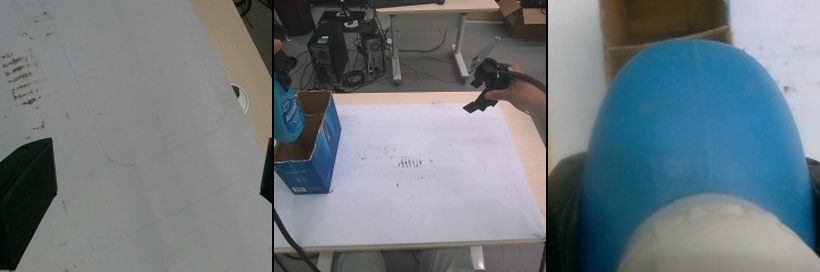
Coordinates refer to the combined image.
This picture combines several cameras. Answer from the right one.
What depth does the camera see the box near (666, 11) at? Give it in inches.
Around 16.7 inches.
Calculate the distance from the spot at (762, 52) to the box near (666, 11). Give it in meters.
Around 0.127 meters.
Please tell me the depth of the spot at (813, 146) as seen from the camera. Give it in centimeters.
Around 42.8 centimeters.
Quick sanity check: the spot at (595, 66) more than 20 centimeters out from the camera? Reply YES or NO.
YES.
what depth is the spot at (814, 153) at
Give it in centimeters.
Around 42.8 centimeters.
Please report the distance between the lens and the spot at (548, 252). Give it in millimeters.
Around 72 millimeters.
